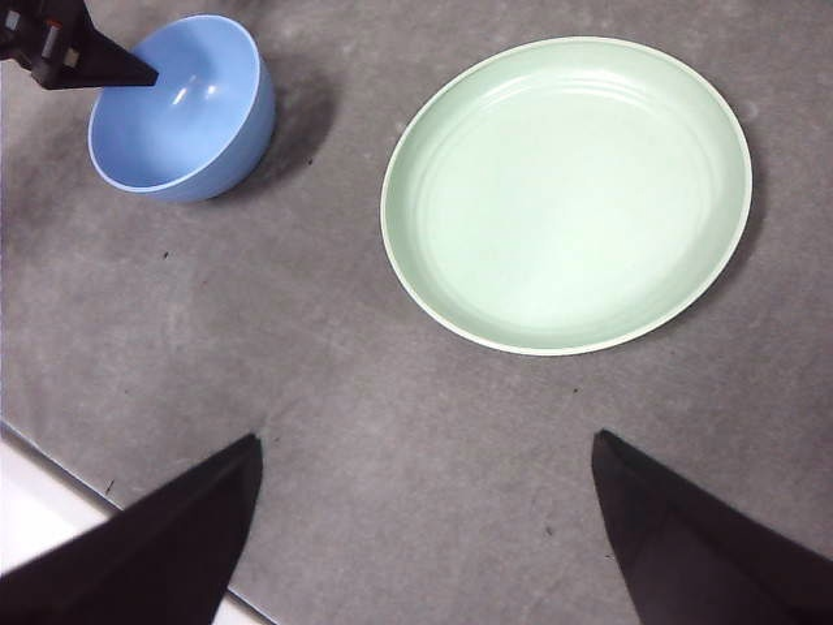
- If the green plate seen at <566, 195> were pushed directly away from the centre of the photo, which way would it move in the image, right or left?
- right
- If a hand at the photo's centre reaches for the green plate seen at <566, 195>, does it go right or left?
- right
